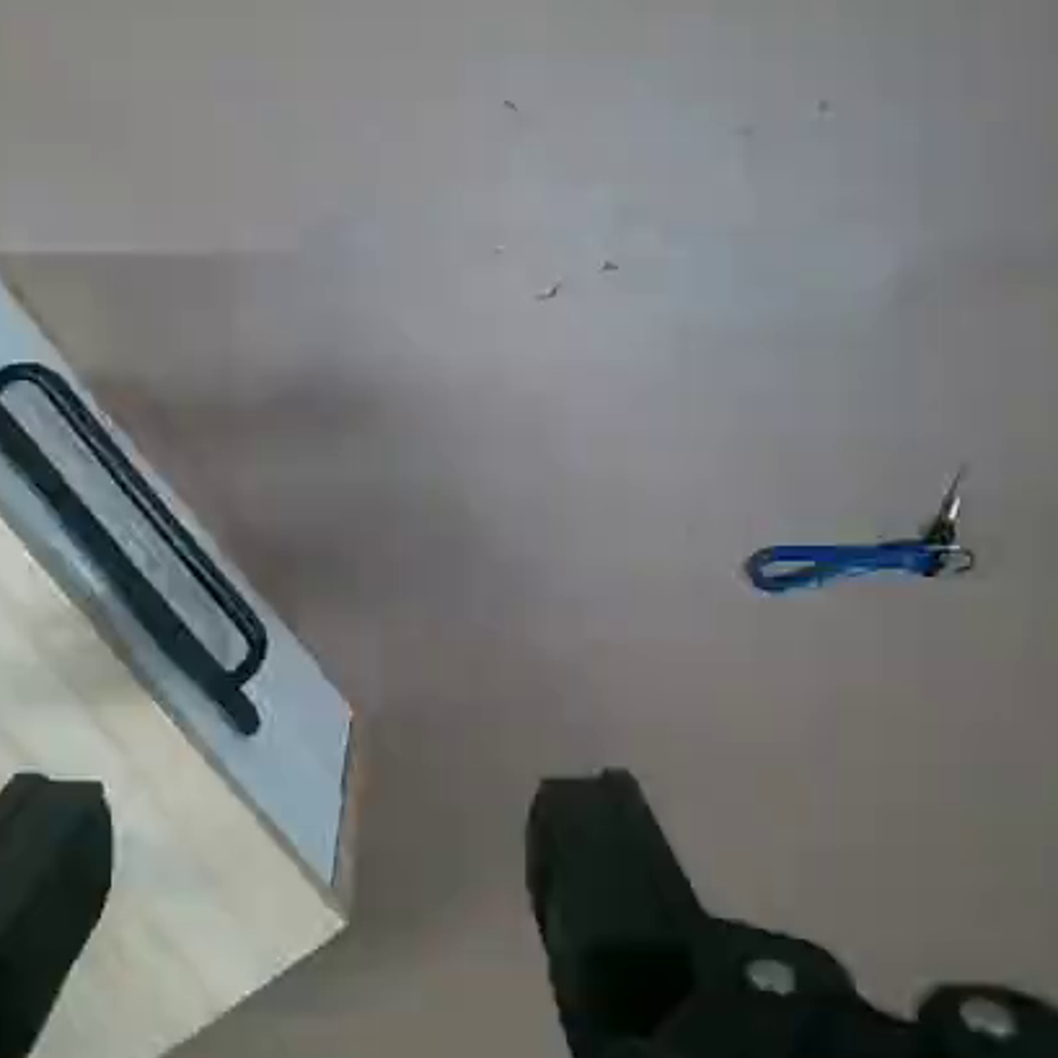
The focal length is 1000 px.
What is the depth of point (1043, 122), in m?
0.534
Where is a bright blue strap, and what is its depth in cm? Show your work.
Pixel: (779, 570)
Opposite edges: (746, 570), (939, 561)
Size in the image = √((939 - 746)² + (570 - 561)²) = 193 px
Real size ≈ 11.2 cm
Depth = focal length × real size / size in the image = 1000 × 11.2 / 193 = 58.0 cm
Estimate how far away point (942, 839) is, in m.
0.602
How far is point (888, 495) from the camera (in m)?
0.569
